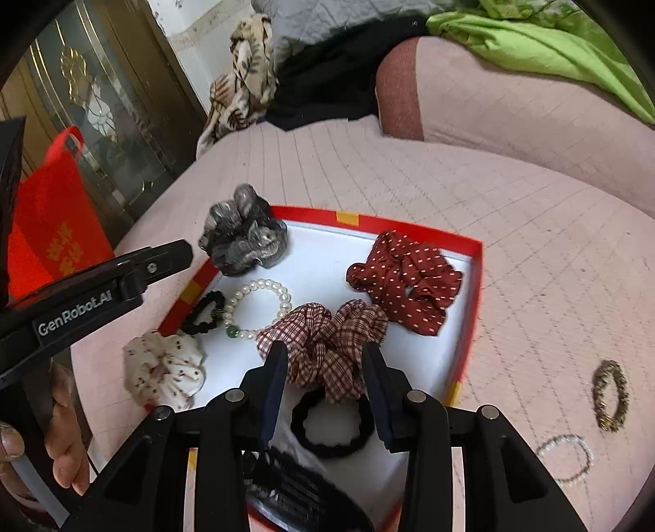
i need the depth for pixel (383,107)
40.4 cm
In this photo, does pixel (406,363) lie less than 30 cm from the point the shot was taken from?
yes
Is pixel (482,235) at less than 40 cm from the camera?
yes
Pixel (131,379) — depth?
15.5 cm
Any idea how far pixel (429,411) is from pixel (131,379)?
21.9 cm
